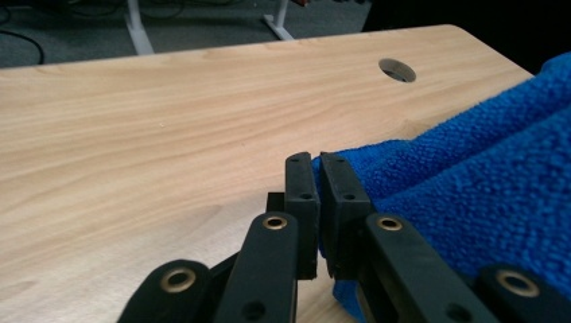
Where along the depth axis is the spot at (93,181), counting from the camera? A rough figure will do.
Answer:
18 centimeters
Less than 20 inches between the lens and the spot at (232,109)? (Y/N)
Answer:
Y
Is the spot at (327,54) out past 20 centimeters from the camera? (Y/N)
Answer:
Y
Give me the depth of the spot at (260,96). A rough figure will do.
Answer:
27 centimeters
